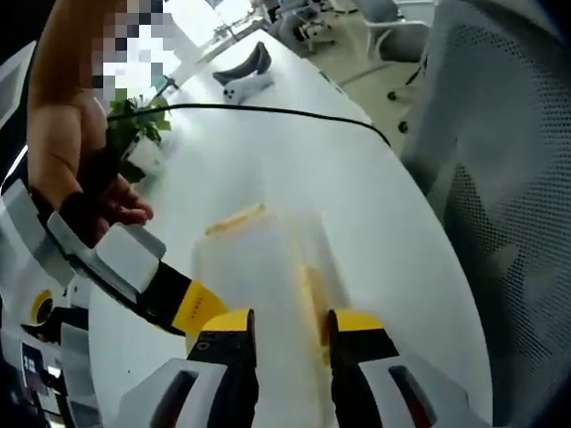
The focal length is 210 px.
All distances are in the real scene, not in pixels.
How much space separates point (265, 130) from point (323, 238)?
0.232 metres

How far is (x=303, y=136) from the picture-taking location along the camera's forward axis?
294 millimetres

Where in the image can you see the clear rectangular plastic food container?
(259,301)

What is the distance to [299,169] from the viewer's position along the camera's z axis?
0.269m

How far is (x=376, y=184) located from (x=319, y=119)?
150mm

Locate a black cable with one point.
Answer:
(266, 110)

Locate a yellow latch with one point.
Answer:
(234, 217)

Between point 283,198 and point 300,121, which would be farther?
point 300,121

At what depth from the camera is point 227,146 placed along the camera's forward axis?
39.0 cm

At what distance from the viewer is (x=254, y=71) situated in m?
0.490

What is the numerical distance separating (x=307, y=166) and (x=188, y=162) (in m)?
0.333

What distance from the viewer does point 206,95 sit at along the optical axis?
696mm

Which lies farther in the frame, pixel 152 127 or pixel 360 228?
pixel 152 127

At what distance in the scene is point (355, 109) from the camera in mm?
269

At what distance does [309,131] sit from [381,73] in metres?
1.644

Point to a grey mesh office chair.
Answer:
[503,192]

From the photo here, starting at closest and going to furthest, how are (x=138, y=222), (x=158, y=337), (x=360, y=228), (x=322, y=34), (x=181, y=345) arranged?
(x=138, y=222) < (x=360, y=228) < (x=181, y=345) < (x=158, y=337) < (x=322, y=34)

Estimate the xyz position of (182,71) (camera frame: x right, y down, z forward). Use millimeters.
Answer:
(-2562, -3500, 3830)

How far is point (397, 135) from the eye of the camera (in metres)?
1.034

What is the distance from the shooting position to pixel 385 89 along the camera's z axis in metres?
1.229

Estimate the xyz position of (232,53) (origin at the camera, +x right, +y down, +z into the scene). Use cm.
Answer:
(-33.3, -99.6, 99.7)
